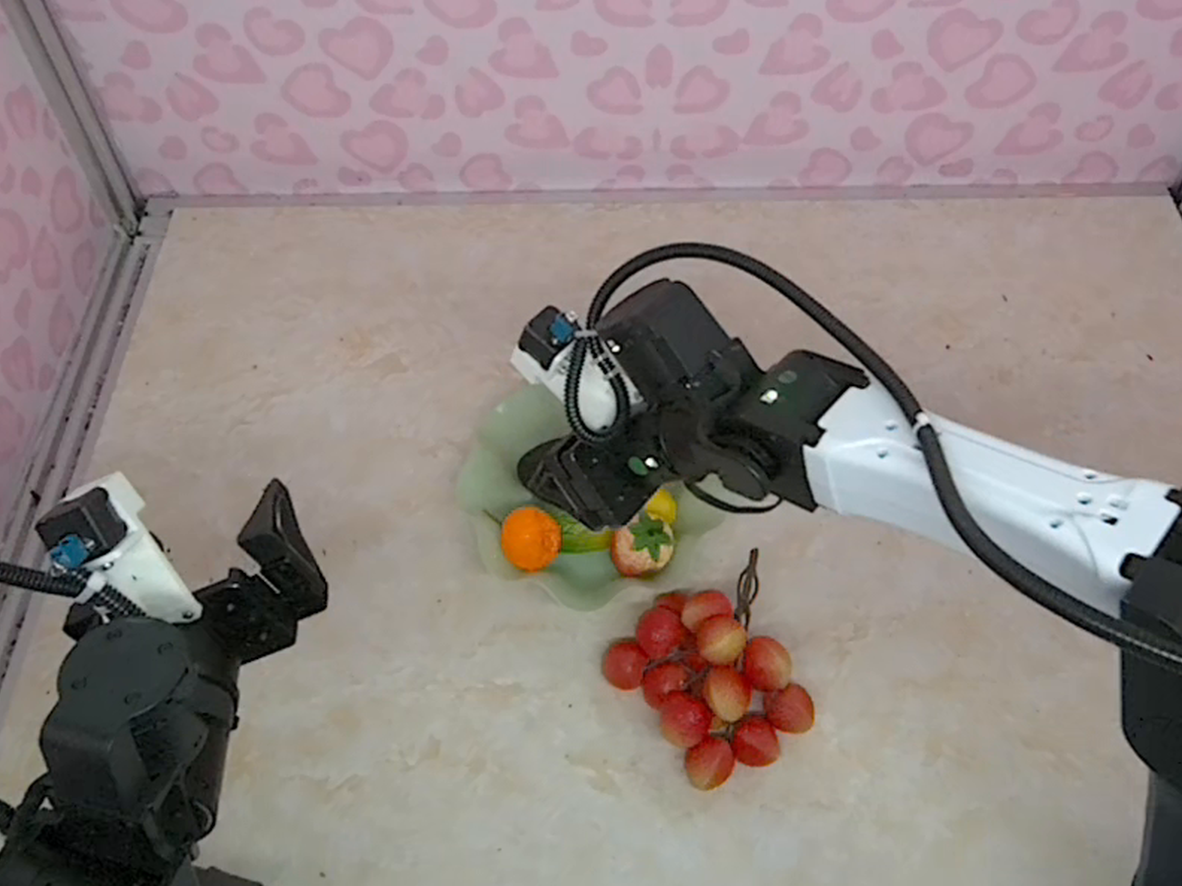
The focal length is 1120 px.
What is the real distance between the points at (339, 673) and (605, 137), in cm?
60.5
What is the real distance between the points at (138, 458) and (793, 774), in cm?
64.0
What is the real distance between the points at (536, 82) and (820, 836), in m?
0.74
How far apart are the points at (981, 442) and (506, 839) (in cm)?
48.9
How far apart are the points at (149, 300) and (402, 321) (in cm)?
26.9
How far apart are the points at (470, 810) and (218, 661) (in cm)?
31.6
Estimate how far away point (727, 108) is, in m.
1.18
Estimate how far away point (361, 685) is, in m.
0.89
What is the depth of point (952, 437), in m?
0.57
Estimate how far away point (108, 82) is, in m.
1.15
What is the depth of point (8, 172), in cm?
105.8
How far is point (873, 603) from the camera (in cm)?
93.7
